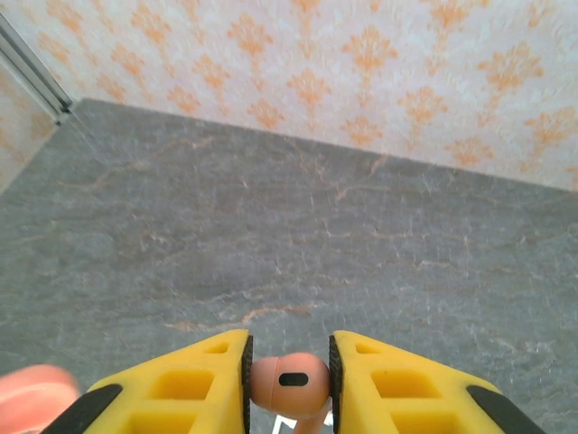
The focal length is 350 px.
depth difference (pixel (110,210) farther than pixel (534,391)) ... 6 inches
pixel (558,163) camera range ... 17 inches
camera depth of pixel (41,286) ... 18 inches
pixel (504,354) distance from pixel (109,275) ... 19 inches
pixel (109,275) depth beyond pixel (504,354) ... 4 inches
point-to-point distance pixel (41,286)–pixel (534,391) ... 23 inches
